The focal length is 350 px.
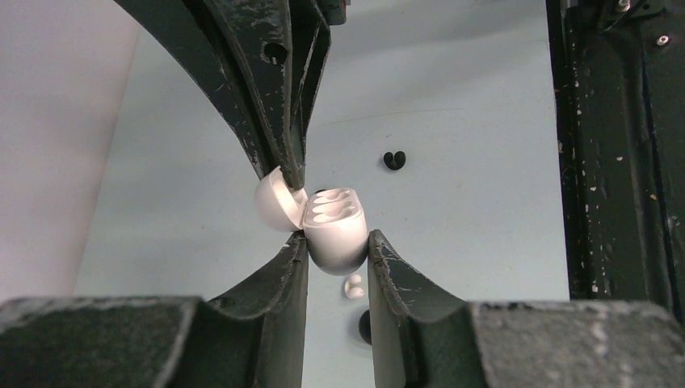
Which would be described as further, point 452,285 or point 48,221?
point 48,221

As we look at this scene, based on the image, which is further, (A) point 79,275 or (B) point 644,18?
(A) point 79,275

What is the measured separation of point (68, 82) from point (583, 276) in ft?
2.548

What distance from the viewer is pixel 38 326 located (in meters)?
0.033

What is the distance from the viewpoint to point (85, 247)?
1.917 feet

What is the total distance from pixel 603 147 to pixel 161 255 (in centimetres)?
58.0

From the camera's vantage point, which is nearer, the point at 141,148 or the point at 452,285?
the point at 452,285

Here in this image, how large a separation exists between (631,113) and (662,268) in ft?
0.497

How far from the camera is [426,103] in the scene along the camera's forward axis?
0.429 meters

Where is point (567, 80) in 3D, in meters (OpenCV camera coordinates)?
(0.244, -0.125, 0.378)

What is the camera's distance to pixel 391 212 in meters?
0.409

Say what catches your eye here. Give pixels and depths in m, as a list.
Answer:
- open white oval case (335, 230): 0.126 m

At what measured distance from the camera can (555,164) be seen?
1.184 feet

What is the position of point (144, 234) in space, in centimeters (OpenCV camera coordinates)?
(-31.5, 6.3, 54.2)

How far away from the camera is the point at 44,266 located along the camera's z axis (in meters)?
0.537

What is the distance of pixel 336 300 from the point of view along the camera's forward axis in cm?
40.5

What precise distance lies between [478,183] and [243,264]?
1.025ft

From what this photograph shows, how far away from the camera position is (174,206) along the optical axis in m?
0.534
